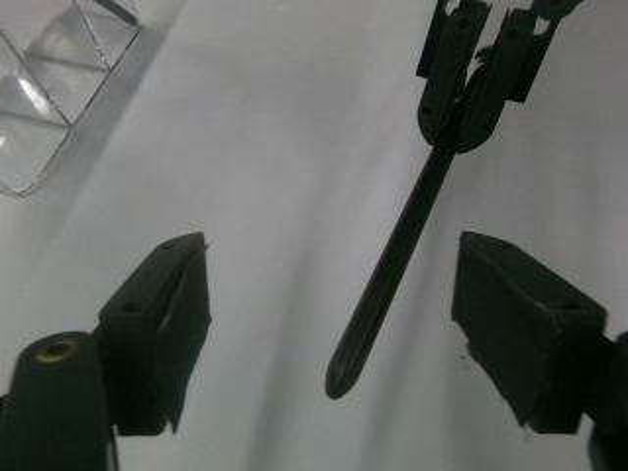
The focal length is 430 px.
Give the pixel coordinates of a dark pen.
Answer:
[395, 258]

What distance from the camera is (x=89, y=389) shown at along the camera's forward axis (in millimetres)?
54

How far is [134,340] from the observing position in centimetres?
6.3

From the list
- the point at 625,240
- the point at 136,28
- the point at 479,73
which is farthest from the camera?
the point at 136,28

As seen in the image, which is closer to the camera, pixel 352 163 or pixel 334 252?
pixel 334 252

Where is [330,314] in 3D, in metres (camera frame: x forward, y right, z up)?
(0.169, 0.006, -0.031)

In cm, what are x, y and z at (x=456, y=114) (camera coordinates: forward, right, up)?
(13.8, 4.5, 3.9)

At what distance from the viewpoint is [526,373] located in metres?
0.074

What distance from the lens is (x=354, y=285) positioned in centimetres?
17.5

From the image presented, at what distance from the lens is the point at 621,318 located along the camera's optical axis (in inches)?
6.78

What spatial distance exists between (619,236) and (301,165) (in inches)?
5.57

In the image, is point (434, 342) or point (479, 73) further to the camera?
point (434, 342)

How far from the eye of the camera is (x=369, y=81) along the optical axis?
0.743 ft

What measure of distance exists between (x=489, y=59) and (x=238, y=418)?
0.143 metres

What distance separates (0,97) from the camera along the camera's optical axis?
0.206 meters

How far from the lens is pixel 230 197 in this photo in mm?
193

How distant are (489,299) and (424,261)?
96mm

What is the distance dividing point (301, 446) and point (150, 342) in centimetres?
10.4
